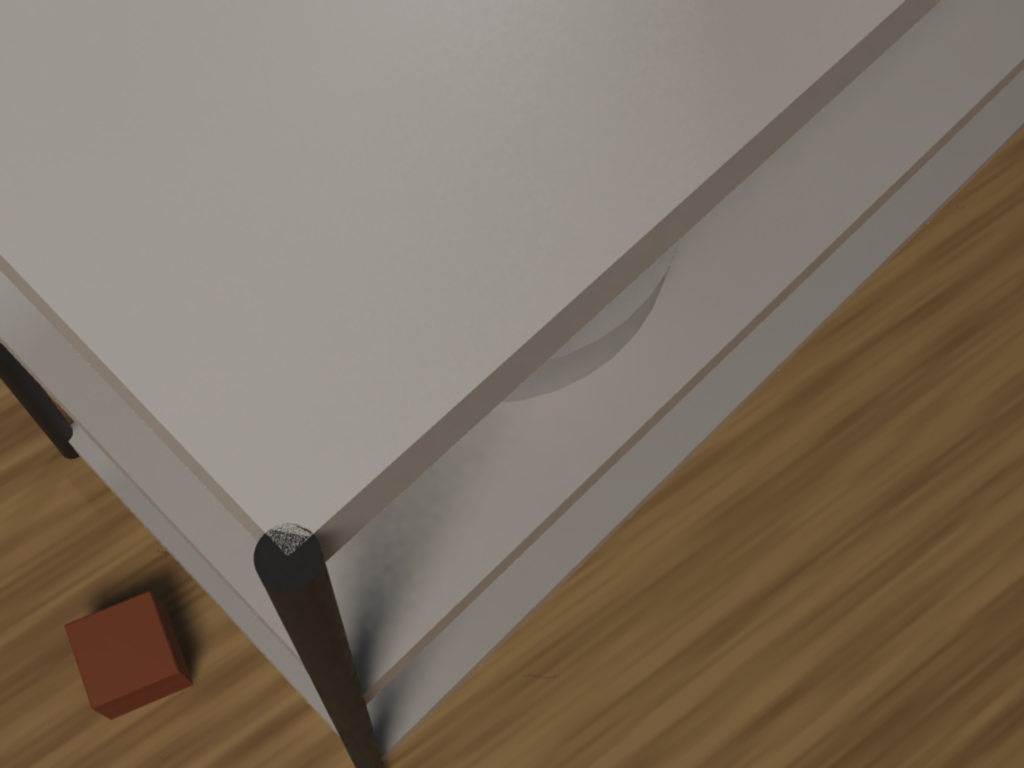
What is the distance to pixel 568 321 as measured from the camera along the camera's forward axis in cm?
19.3

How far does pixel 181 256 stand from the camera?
18.4 centimetres

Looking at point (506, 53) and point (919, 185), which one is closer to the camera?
point (506, 53)

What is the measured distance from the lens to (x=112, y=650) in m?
0.44

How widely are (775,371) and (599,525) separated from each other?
9.8 centimetres

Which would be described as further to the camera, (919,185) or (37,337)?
(919,185)

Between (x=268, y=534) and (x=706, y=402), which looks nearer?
(x=268, y=534)

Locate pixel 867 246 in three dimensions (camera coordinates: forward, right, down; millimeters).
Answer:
(528, 142, -55)

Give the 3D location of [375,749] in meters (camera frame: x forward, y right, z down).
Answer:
(0.374, -0.039, 0.103)

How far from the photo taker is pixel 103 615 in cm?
44.4

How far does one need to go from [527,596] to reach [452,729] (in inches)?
2.11

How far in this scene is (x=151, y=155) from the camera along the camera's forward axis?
190 millimetres

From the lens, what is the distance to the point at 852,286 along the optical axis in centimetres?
52.1

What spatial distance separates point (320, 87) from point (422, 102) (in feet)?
0.05

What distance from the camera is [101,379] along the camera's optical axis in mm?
332

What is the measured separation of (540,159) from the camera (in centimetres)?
19.4

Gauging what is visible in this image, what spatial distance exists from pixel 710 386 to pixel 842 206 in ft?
0.48
